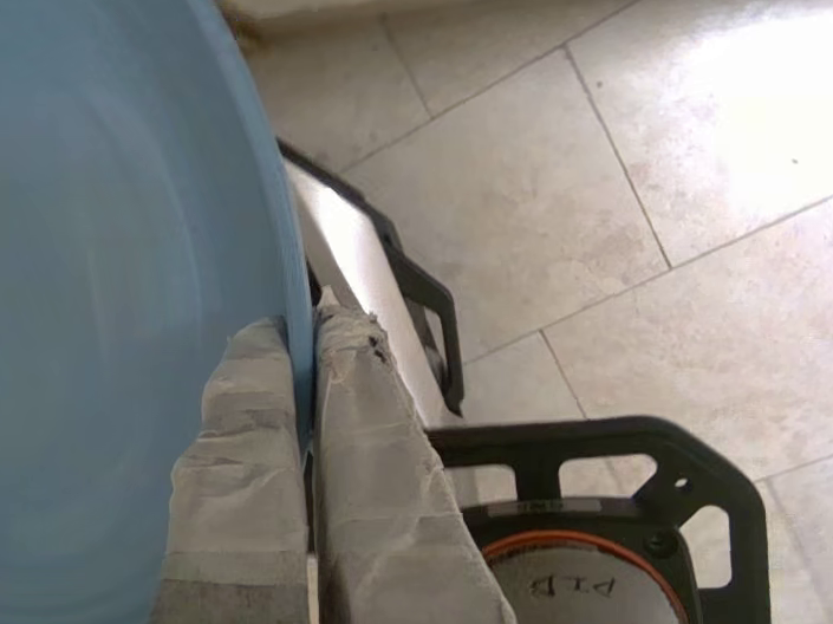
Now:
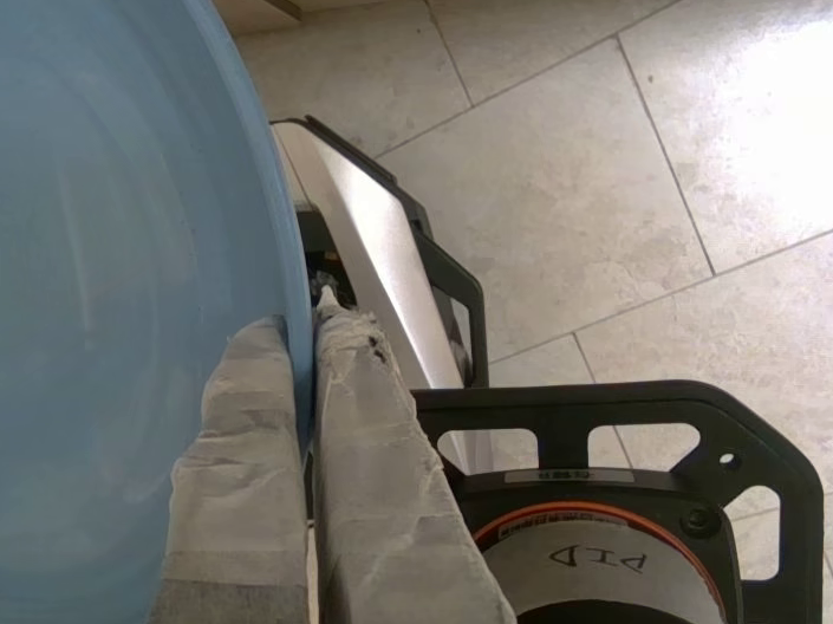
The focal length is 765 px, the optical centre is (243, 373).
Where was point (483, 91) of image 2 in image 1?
[442, 103]
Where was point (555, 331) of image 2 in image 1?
[524, 329]
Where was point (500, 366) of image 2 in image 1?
[473, 367]
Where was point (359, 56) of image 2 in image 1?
[320, 74]
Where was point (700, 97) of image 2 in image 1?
[647, 100]
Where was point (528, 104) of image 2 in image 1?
[485, 114]
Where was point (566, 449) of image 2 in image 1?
[540, 481]
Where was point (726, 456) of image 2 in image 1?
[680, 481]
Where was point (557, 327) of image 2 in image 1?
[525, 326]
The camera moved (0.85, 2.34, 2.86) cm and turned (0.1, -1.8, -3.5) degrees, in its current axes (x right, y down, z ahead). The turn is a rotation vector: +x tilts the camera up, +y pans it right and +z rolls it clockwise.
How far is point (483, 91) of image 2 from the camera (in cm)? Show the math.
In image 1: (442, 103)
Lens distortion: small
With the camera's turn undone = (442, 103) rotated by (-0.1, 1.8, 3.5) degrees = (484, 116)
Shift in y = 116 - 91 = 25 px
Pixels from centre = 116 - 373 = -257 px
Depth = (focal length * move down - pixels from centre * move ahead) / shift = (765 * 2.34 - (-257) * 2.86) / 25 = (1790.1 - (-735.02)) / 25 = 2525.12 / 25 = 101.0 cm
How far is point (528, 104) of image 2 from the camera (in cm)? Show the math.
In image 1: (485, 114)
Lens distortion: small
With the camera's turn undone = (485, 114) rotated by (-0.1, 1.8, 3.5) degrees = (527, 129)
Shift in y = 129 - 104 = 25 px
Pixels from centre = 129 - 373 = -244 px
Depth = (focal length * move down - pixels from centre * move ahead) / shift = (765 * 2.34 - (-244) * 2.86) / 25 = (1790.1 - (-697.84)) / 25 = 2487.94 / 25 = 99.5 cm
